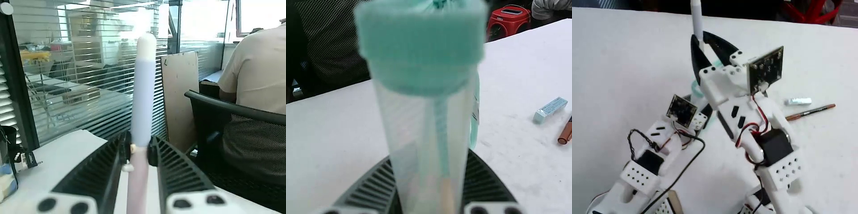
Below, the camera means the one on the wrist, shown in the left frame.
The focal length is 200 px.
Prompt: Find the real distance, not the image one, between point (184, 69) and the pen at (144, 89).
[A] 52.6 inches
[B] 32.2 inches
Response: A

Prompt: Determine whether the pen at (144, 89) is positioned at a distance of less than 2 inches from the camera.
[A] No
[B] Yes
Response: A

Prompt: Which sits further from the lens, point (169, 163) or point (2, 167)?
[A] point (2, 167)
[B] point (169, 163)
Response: A

